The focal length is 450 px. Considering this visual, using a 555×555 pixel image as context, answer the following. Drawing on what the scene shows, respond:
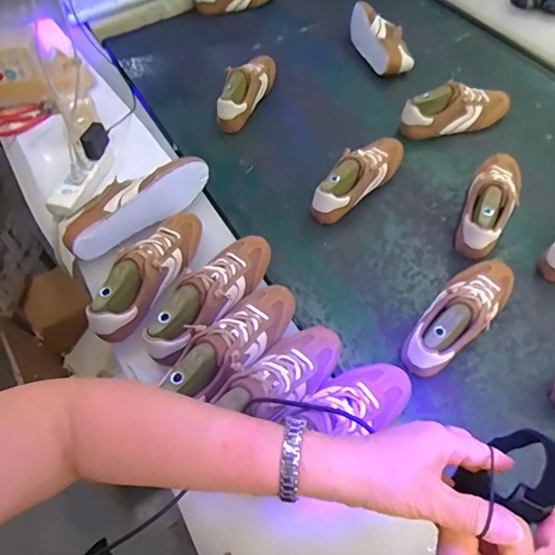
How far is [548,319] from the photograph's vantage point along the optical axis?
714mm

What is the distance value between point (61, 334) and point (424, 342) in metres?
1.223

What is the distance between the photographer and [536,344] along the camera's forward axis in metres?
0.686

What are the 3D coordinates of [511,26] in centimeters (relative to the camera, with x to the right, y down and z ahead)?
(57.6, -61.8, 111.6)

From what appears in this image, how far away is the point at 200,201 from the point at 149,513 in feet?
3.029

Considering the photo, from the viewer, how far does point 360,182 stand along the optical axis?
801 millimetres

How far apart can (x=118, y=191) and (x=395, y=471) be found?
0.605m

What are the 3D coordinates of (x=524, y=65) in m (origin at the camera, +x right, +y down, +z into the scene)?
(0.582, -0.500, 1.068)

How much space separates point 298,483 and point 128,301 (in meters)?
0.408

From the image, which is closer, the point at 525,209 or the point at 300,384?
the point at 300,384

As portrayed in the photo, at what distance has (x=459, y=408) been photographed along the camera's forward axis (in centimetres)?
63.6

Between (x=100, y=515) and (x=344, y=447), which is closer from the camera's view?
(x=344, y=447)

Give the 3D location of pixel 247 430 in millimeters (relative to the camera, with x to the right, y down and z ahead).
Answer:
(-21, 106, 313)

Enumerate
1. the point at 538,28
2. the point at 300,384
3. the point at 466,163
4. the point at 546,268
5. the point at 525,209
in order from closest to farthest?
the point at 300,384 < the point at 546,268 < the point at 525,209 < the point at 466,163 < the point at 538,28

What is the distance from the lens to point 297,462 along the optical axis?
0.303 metres

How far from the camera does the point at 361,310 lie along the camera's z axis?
0.726 meters

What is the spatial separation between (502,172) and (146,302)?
25.69 inches

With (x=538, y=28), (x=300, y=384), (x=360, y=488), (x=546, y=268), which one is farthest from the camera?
(x=538, y=28)

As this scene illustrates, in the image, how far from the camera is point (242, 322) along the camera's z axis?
1.975ft

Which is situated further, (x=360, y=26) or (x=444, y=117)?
(x=360, y=26)

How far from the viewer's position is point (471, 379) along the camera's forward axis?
2.159 ft

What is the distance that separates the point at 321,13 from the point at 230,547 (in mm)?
1245

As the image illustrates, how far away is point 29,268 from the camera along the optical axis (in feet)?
4.329
